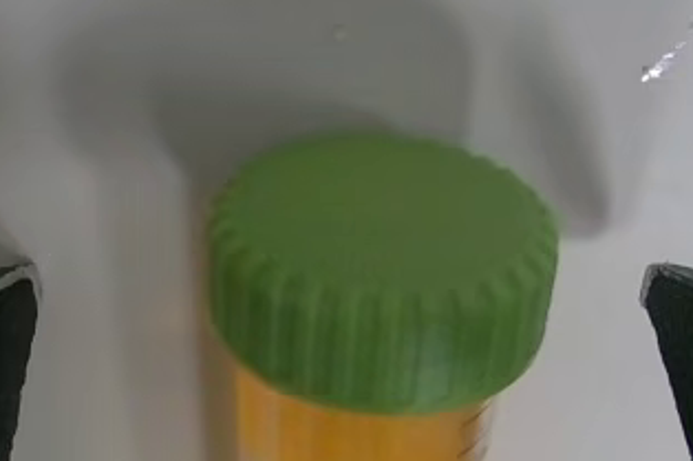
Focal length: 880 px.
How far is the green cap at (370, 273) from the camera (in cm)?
8.2
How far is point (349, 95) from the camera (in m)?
0.096
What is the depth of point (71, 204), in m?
0.099
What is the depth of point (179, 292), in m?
0.106
